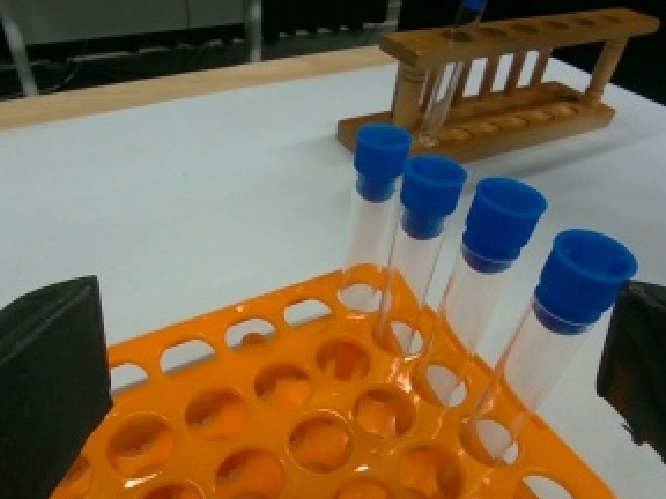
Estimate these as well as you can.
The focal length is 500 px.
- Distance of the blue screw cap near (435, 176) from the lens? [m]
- Around 0.132 metres.
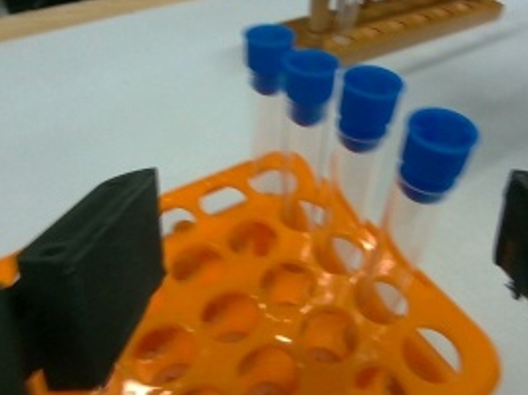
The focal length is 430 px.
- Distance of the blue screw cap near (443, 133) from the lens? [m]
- Around 0.101 metres.
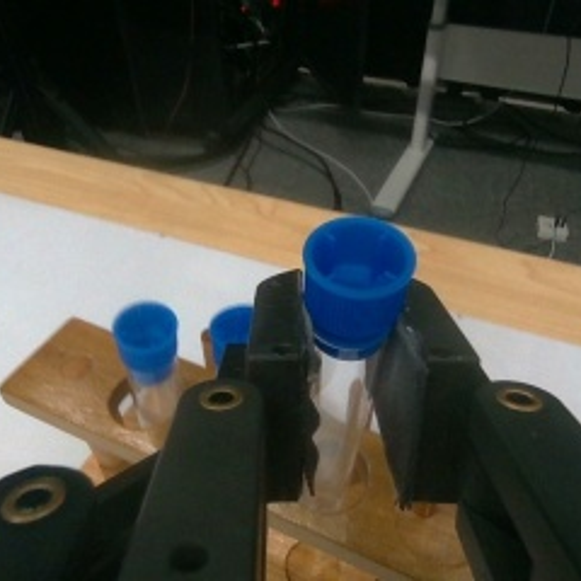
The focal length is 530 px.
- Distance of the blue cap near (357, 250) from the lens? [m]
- Around 0.085 metres.
